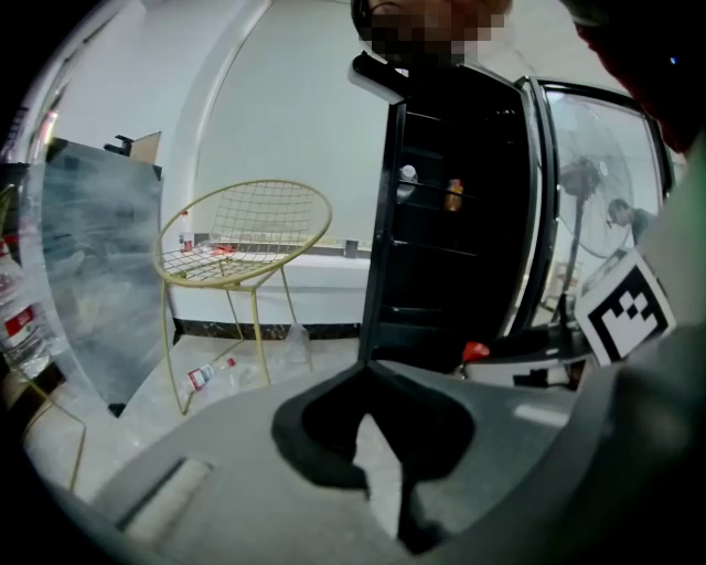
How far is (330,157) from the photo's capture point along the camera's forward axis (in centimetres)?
75.8

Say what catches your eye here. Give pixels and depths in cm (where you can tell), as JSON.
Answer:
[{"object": "plastic bottle", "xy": [203, 374]}, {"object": "fridge", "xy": [452, 221], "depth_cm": 55.5}, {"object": "gold wire chair", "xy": [244, 236]}]

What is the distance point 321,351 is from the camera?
73.2 centimetres

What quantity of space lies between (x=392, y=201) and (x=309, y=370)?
0.656 meters

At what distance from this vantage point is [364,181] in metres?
0.839

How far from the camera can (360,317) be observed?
0.827 meters

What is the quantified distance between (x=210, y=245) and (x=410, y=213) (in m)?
1.037

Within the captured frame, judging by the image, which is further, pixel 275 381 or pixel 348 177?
pixel 348 177

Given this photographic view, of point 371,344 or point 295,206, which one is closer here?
point 371,344

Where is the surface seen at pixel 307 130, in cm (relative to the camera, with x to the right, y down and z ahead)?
(-27.6, -80.2, 68.2)

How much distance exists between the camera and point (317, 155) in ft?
2.423

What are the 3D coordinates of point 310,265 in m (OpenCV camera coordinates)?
(-0.208, -0.069, 0.693)

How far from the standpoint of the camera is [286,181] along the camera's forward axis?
1.886 feet

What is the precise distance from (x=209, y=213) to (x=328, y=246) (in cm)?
69.6

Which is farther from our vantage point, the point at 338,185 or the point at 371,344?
the point at 338,185

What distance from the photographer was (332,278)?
722mm

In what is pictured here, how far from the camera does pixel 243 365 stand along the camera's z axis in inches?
21.79

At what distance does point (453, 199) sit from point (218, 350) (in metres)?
1.139
